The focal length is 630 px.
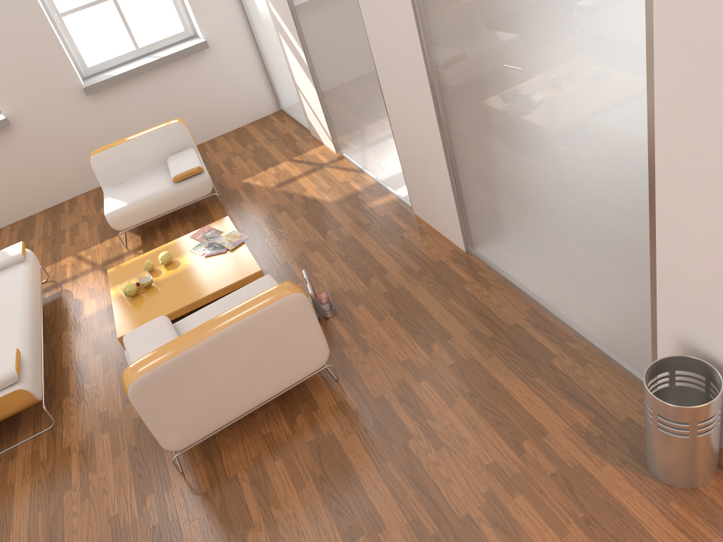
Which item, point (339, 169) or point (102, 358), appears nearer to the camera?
point (102, 358)

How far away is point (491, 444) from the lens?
272 cm

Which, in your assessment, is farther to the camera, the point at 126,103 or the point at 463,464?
the point at 126,103

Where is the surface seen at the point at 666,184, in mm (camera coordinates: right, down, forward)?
(997, -283, 2045)

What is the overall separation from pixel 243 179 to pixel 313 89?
3.52 ft

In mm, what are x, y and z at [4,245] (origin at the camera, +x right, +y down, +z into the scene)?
(-3513, -254, 6163)

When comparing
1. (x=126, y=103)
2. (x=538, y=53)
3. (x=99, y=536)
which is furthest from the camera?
(x=126, y=103)

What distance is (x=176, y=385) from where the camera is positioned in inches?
110

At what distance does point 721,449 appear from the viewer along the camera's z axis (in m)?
2.41

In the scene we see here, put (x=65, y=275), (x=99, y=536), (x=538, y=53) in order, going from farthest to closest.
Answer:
(x=65, y=275) → (x=99, y=536) → (x=538, y=53)

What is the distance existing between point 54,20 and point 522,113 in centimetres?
553

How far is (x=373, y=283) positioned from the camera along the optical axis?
3.93m

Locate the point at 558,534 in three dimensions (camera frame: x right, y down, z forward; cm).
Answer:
(73, 98, 232)

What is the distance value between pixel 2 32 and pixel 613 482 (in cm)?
631

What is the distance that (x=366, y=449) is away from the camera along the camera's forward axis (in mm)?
2881

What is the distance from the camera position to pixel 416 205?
4.39m

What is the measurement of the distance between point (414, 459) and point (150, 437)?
1488 mm

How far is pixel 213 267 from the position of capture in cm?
435

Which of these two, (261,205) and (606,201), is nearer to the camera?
(606,201)

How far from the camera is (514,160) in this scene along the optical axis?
2.91 m

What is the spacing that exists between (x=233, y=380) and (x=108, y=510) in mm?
891

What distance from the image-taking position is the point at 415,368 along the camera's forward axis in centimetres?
322

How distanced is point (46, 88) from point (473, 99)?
4950 millimetres
